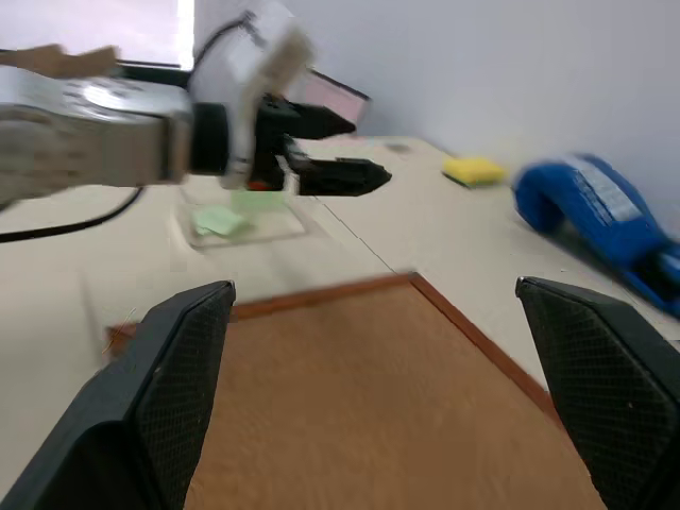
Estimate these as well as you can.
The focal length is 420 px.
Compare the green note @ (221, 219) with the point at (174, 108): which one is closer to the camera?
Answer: the point at (174, 108)
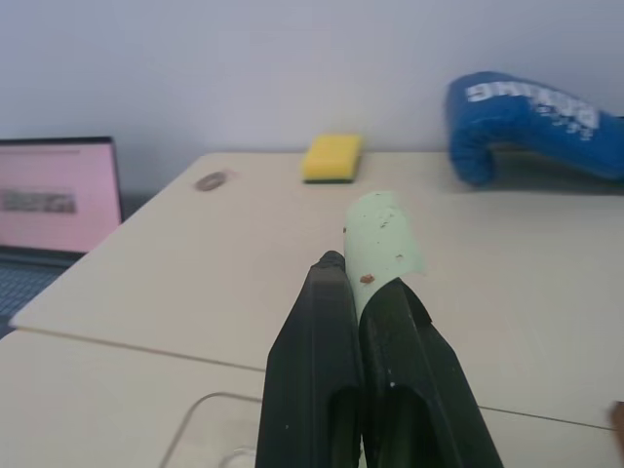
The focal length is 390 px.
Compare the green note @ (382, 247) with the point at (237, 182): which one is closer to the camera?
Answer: the green note @ (382, 247)
